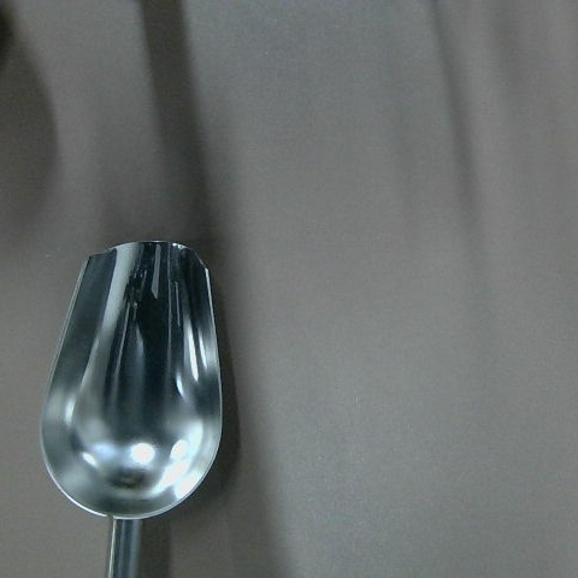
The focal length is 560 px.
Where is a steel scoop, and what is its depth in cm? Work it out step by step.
Location: (134, 373)
Edges: (43, 409), (222, 409)
Size in pixels = 222 - 43 = 179 px
Real size ≈ 9.5 cm
Distance = focal length * real size / size in pixels = 560 * 9.5 / 179 = 29.7 cm
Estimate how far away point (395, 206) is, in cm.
31.8
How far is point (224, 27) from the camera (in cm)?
31.3
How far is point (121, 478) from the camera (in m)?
0.30
